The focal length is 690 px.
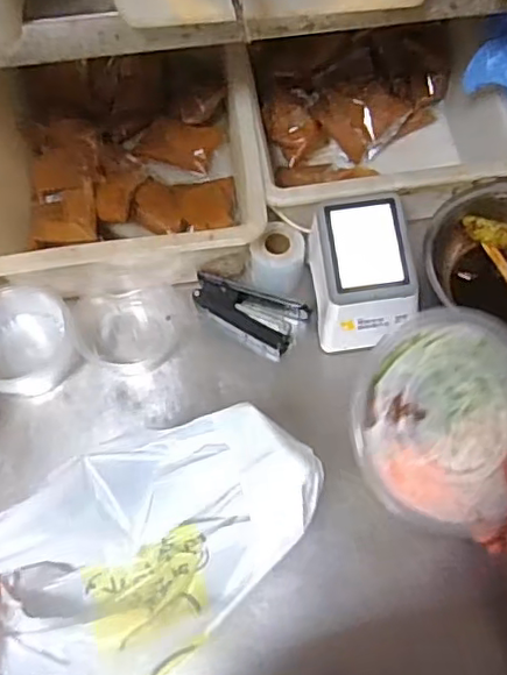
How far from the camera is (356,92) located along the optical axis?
2.481 feet

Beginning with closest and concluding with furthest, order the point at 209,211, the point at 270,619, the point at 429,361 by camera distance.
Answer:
the point at 429,361 → the point at 270,619 → the point at 209,211

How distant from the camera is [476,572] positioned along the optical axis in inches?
24.98

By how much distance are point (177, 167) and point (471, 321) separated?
1.315 ft

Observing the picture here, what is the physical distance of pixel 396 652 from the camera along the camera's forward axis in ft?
2.037

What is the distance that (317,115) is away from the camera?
78.9 centimetres

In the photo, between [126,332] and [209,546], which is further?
[126,332]

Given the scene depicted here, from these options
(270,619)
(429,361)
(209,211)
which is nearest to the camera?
(429,361)

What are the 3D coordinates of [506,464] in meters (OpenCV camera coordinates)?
(0.196, 0.098, 0.520)

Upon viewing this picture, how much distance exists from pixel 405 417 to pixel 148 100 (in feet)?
1.690

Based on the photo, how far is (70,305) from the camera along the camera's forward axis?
700 mm

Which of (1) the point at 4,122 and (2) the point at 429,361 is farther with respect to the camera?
(1) the point at 4,122

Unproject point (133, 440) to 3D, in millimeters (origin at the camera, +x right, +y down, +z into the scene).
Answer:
(-89, 77, 542)

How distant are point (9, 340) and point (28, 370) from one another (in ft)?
0.112

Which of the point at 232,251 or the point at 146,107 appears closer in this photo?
the point at 232,251

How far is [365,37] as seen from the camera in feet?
2.490

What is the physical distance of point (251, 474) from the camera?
478mm

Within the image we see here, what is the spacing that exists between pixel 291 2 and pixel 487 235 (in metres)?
0.351

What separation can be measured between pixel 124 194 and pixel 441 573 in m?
0.493

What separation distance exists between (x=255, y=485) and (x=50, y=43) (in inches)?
13.96

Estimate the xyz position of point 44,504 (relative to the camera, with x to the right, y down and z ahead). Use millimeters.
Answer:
(-145, 117, 514)

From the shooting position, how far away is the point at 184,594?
0.514 meters

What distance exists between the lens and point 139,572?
540 mm
